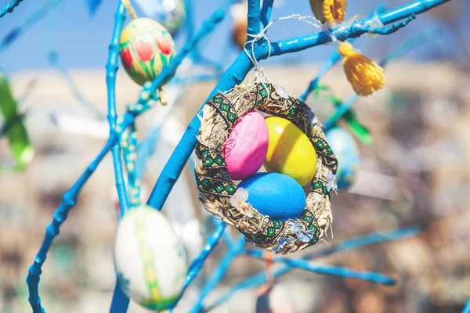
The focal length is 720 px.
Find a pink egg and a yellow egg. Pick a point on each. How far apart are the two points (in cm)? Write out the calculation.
Pink egg: pixel (247, 145), depth ≈ 54.8 cm
Yellow egg: pixel (290, 151), depth ≈ 57.9 cm
Difference across the image ≈ 3.6 cm
Depth difference = 57.9 - 54.8 = 3.1 cm
Distance = √(difference across the image² + depth difference²) = √(3.6² + 3.1²) = 4.8 cm
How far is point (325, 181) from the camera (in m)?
0.594
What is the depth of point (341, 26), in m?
0.555
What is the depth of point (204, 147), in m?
0.531
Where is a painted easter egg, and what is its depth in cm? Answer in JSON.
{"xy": [150, 259], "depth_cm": 49.6}
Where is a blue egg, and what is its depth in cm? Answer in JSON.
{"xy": [275, 196], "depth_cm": 55.3}
